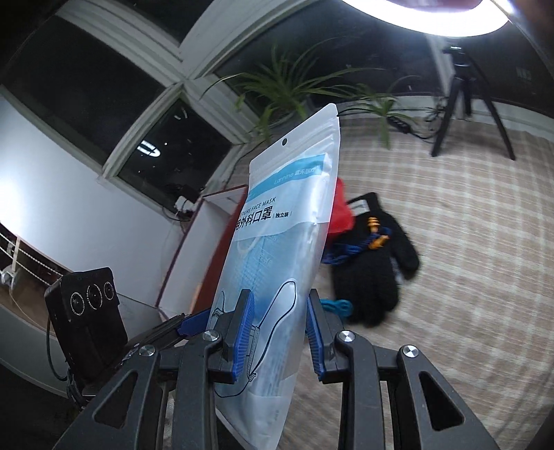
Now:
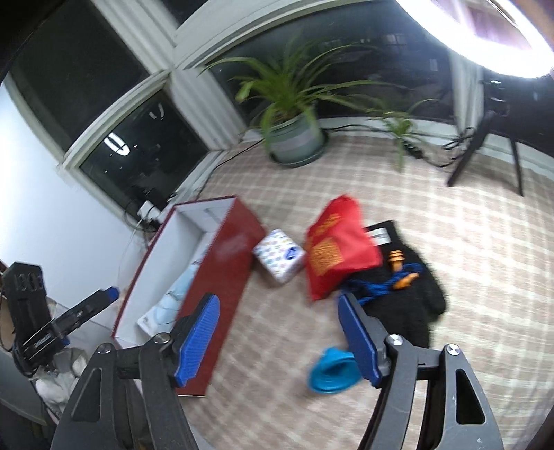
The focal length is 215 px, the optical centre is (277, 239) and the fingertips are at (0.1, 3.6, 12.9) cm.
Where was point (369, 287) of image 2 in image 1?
[346, 248]
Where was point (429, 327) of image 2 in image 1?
[399, 283]
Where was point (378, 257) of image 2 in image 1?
[354, 223]
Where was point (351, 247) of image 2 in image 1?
[331, 216]
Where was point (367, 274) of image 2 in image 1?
[349, 237]
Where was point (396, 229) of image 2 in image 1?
[379, 199]
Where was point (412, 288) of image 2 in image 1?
[384, 248]
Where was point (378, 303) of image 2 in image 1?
[352, 260]
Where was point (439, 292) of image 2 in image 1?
[412, 252]
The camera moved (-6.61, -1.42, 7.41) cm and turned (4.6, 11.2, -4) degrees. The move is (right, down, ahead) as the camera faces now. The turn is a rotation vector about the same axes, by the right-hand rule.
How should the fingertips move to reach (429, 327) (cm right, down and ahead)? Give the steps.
In image 1: (399, 283)
Lens distortion: too large to triangulate
Depth by eye: about 16.7 cm
Right of the camera: about 15.7 cm
Down from the camera: about 9.1 cm
Offset = (right, down, depth) - fingertips = (15.7, 9.1, 16.7) - (0.1, 3.6, 12.9) = (15.6, 5.5, 3.8) cm
Between the fingers? no
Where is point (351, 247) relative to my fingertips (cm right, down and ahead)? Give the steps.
In image 1: (331, 216)
Lens distortion: small
Without the rotation = (331, 216) rotated by (-4.6, -11.2, 4) degrees = (289, 236)
Parallax in x = 289 - 351 = -62 px
Pixels from centre = 289 - 277 = 12 px
Depth = (focal length * move right - pixels from centre * move ahead) / parallax = (215 * (-6.61) - 12 * 7.41) / (-62) = (-1421.15 - 88.92) / (-62) = -1510.07 / (-62) = 24.4 cm
Right of the camera: about 8.8 cm
Down from the camera: about 0.9 cm
Offset = (right, down, depth) - fingertips = (8.8, 0.9, 24.4) - (0.1, 3.6, 12.9) = (8.7, -2.7, 11.5) cm
Between the fingers? no
